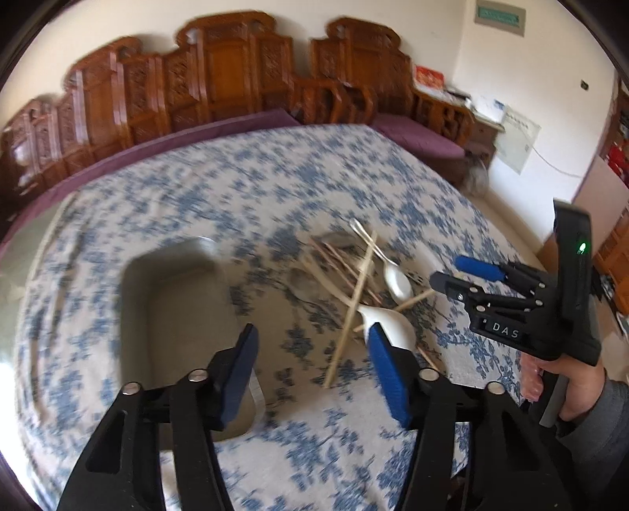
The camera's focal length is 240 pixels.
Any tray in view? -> Yes.
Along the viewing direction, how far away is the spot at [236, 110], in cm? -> Roughly 99.9cm from the viewpoint.
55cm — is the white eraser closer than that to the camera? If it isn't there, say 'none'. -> none
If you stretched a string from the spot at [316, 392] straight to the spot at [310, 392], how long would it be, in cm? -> My estimate is 0.6cm.
